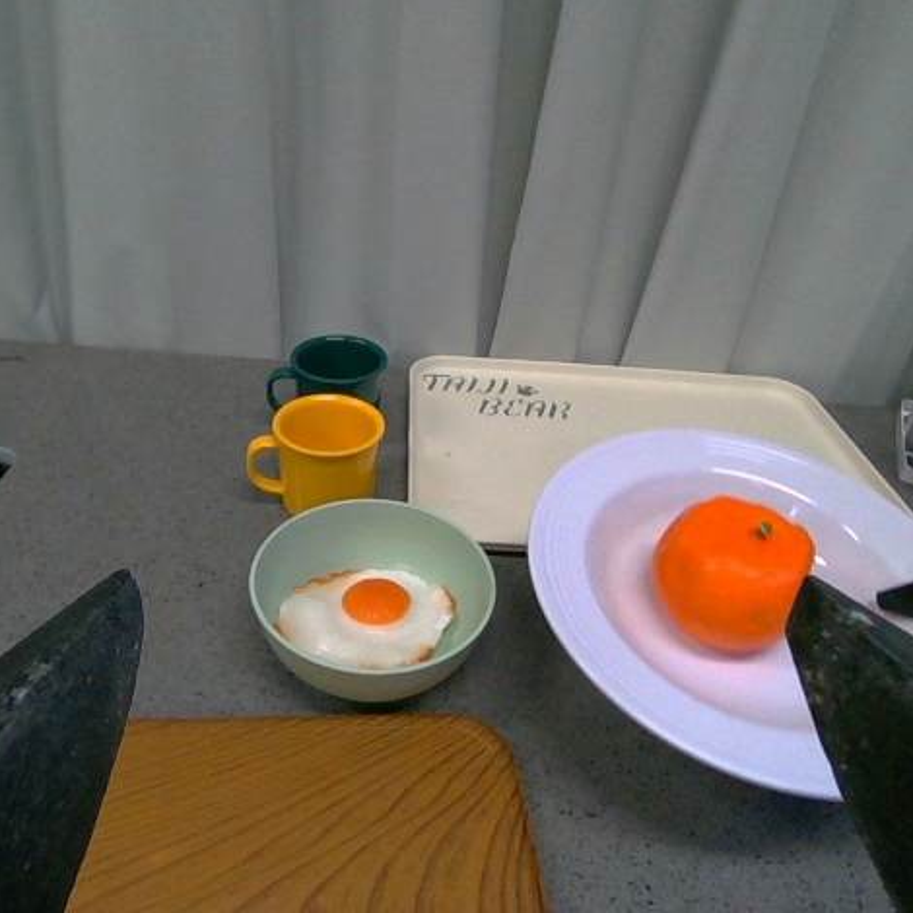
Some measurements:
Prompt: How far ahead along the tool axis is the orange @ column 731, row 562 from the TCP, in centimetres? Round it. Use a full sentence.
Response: The fingertips would draw level with the orange @ column 731, row 562 after a forward move of 21 cm.

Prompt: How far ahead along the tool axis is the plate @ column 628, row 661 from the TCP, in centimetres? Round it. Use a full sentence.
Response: The fingertips would draw level with the plate @ column 628, row 661 after a forward move of 17 cm.

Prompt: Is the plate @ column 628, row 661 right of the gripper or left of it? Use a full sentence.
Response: For alignment with the plate @ column 628, row 661, the direction of travel is right.

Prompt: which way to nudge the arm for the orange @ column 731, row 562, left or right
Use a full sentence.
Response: In this image, the orange @ column 731, row 562 sits on the gripper's right.

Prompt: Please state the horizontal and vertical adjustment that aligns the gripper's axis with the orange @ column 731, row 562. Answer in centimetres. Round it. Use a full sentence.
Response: To line the gripper up with the orange @ column 731, row 562 in its own frame, it should move 15 cm right and 16 cm down.

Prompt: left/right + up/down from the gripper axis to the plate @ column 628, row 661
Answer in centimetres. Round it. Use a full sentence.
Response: The sideways and vertical offset from the gripper's axis to the plate @ column 628, row 661 is 10 cm right and 18 cm down.

